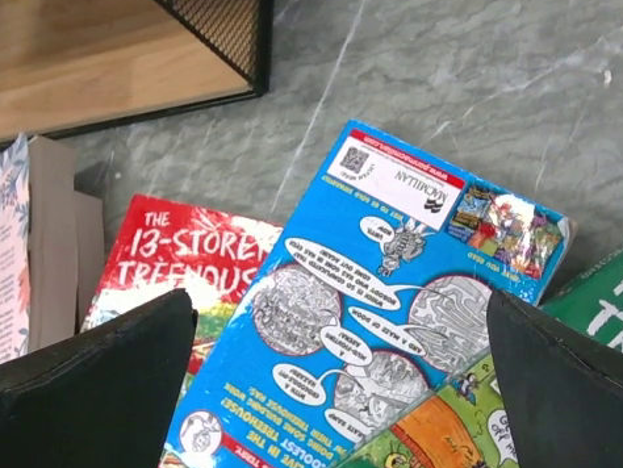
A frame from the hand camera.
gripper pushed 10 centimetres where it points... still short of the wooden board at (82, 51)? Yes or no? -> yes
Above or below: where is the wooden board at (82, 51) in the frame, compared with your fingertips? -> In the frame, the wooden board at (82, 51) is above the fingertips.
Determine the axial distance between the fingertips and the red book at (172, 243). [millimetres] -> In the pointing direction, the distance still to close between the jaws and the red book at (172, 243) is 121 millimetres.
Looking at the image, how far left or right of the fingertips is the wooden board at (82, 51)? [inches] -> The lateral move that lines the hand up with the wooden board at (82, 51) is 8.4 inches to the left.
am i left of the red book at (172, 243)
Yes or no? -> no
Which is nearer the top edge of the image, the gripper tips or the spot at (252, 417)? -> The gripper tips are nearer the top of the image than the spot at (252, 417).
